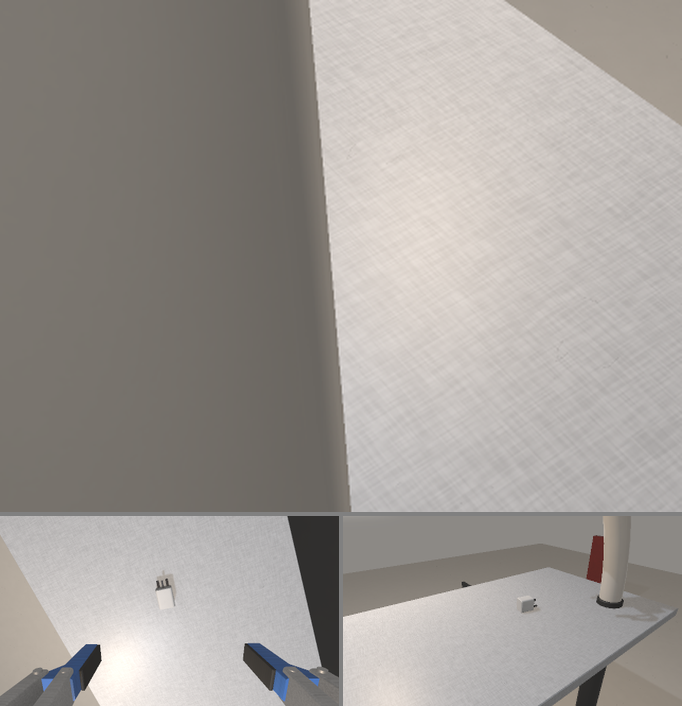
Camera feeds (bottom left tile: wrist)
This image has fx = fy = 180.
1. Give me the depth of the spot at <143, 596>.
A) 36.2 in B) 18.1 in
B)
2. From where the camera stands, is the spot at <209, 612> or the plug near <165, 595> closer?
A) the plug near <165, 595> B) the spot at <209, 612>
A)
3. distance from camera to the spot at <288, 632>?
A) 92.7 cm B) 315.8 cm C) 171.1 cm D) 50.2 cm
D)
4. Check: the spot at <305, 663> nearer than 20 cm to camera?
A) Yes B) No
B)
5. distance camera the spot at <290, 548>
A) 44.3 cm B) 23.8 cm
A)
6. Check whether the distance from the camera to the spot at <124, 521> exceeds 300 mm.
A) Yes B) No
A)
